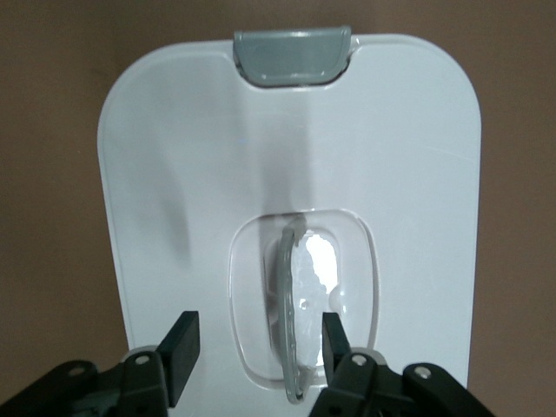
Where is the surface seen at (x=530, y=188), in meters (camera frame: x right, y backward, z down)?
(0.283, -0.378, -0.026)

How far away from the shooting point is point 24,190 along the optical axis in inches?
13.38

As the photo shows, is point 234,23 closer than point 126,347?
Yes

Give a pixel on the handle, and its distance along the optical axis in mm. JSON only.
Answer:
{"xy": [292, 312], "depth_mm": 211}

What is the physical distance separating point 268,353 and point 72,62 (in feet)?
1.05

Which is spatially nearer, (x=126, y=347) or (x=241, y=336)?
(x=241, y=336)

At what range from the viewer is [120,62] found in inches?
12.76

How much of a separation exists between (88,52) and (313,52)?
25.2 centimetres

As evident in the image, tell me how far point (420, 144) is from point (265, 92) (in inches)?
3.93

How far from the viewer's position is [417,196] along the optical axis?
0.704 feet

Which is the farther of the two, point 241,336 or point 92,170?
point 92,170

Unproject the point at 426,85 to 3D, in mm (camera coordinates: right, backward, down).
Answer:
(86, -198, -75)

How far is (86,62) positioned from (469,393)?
0.39 meters

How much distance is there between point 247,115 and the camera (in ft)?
0.64

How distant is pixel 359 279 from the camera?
0.743 ft

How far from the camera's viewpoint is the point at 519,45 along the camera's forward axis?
34.7 centimetres

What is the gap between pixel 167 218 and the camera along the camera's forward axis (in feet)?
0.68

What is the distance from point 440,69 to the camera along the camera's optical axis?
0.645ft
